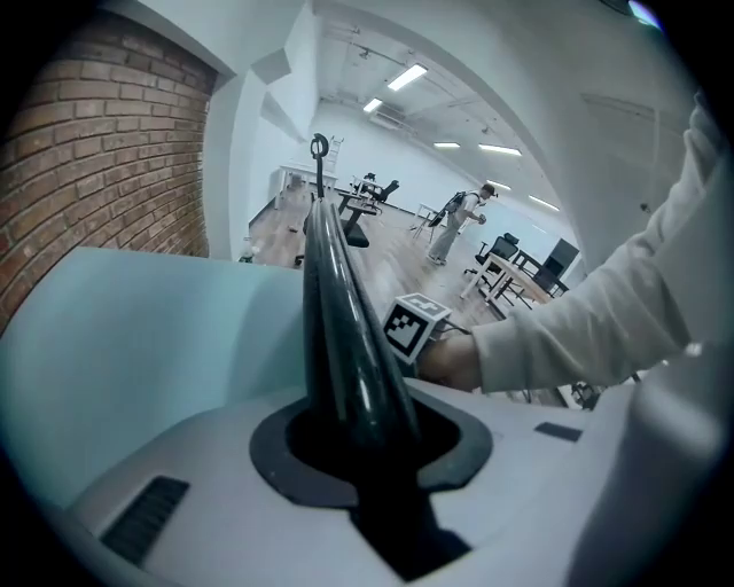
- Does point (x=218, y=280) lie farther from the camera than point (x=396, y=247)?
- No
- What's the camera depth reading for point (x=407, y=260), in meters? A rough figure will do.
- 2.8 metres
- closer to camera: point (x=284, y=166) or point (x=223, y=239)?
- Point (x=223, y=239)
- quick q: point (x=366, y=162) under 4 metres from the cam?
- No
